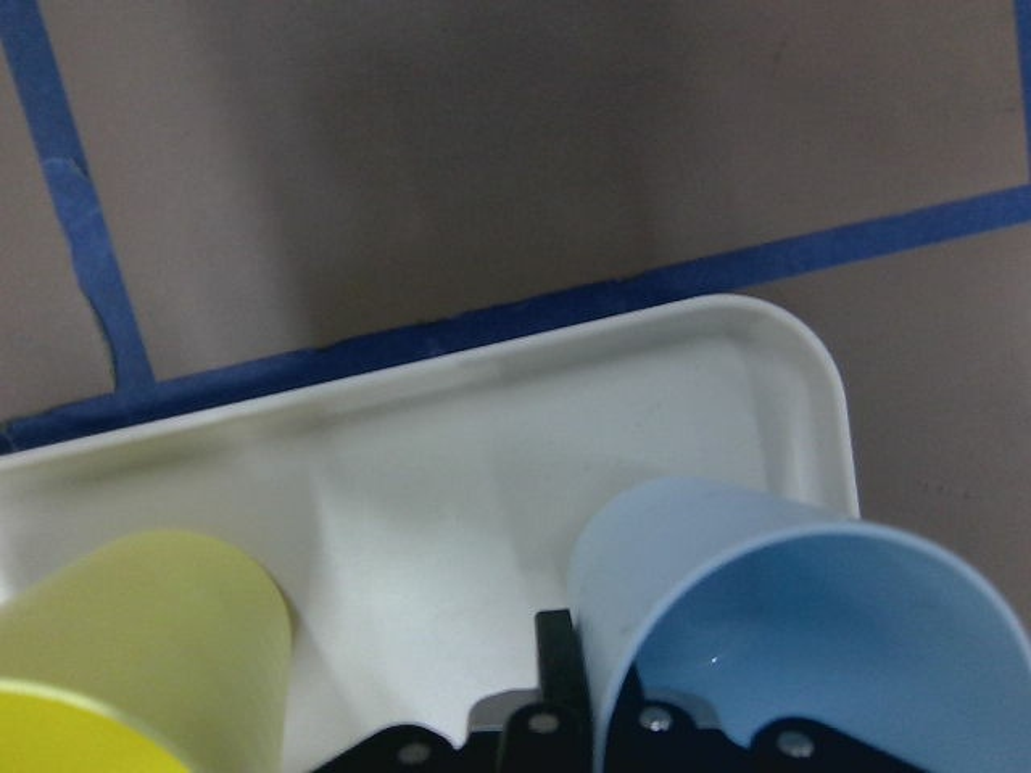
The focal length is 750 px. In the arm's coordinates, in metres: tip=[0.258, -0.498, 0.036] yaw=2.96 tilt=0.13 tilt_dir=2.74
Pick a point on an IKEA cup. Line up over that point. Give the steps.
IKEA cup: pixel (767, 607)
Going straight down, the gripper lands at: (546, 580)
Gap right in the picture ≈ 0.053 m
Gap up in the picture ≈ -0.003 m
Picture right, in the arm's axes = (cos(yaw), sin(yaw)) = (cos(2.96), sin(2.96)) = (-0.984, 0.181)
Picture up, in the arm's axes = (-sin(yaw), cos(yaw)) = (-0.181, -0.984)
Move = gap right × picture right + gap up × picture up = 0.053 × (-0.984, 0.181) + (-0.003) × (-0.181, -0.984) = (-0.052, 0.013) m
Target = tip + move = (0.258, -0.498) + (-0.052, 0.013) = (0.206, -0.485) m
Length of the move = √((-0.052)² + 0.013²) = 0.054 m
Lined up to begin with (within 0.02 m)? 0.054 ≥ 0.02, so no
